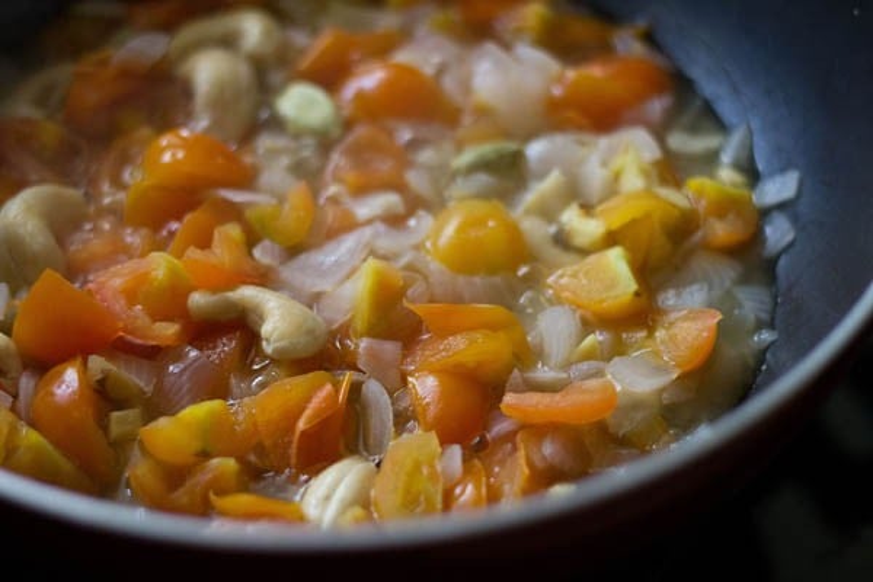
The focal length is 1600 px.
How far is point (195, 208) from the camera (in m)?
0.332
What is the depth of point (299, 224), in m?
0.329
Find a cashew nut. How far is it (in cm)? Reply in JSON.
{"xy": [265, 319], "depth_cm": 30.2}
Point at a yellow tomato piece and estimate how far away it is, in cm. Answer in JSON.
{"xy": [475, 320], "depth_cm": 30.6}
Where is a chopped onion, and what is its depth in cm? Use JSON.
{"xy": [326, 264], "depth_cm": 32.4}
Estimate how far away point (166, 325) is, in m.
0.305
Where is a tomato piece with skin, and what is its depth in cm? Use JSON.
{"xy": [74, 419], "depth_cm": 28.7}
